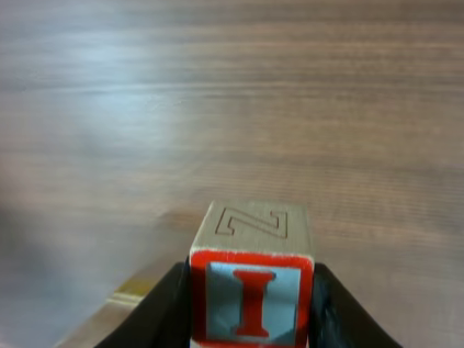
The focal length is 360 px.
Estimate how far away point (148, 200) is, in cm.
28.7
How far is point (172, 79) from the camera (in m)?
0.274
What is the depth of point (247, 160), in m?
0.269
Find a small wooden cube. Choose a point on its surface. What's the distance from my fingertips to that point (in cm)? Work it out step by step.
Where the fingertips would meet: at (250, 280), depth ≈ 9.5 cm
Small wooden cube: at (250, 260), depth ≈ 8.5 cm
Ahead = object depth - fingertip depth = 8.5 - 9.5 = -1.0 cm
Right of the fingertips ≈ 0.0 cm
Down from the fingertips ≈ -0.8 cm
Total distance = √(ahead² + right² + down²) = √((-1.0)² + 0.0² + (-0.8)²) = 1.3 cm
